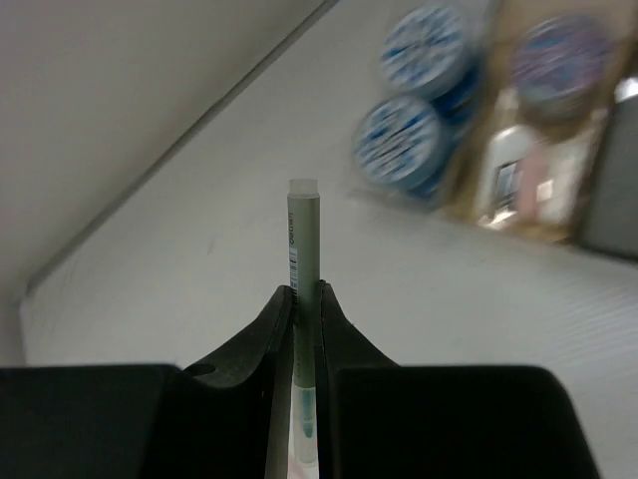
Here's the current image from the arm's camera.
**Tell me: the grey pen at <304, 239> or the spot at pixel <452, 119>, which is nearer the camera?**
grey pen at <304, 239>

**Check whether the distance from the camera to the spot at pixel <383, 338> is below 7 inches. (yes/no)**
No.

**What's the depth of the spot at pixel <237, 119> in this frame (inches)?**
18.2

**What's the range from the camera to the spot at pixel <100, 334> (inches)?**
23.0

